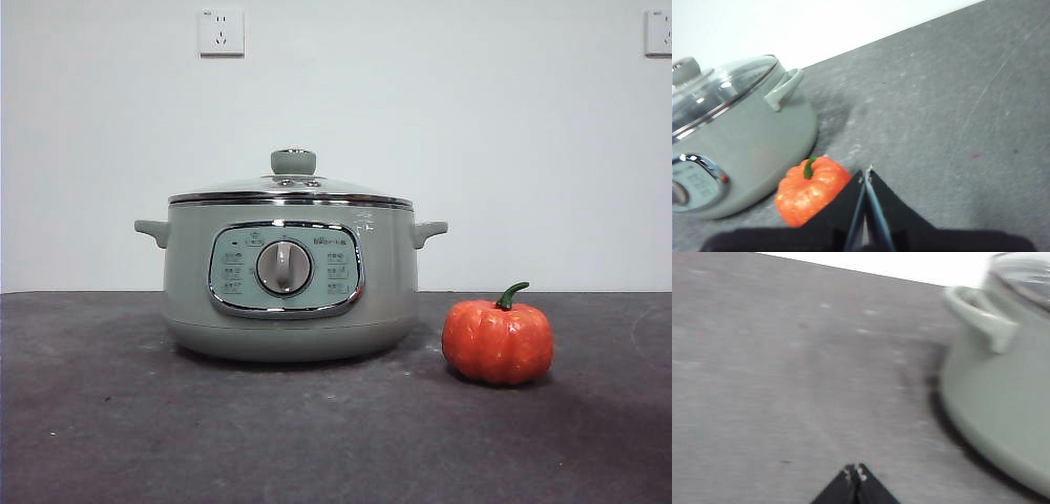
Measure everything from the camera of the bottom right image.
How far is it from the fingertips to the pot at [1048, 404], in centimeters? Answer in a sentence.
From the fingertips, the distance to the pot at [1048, 404] comes to 20.1 cm.

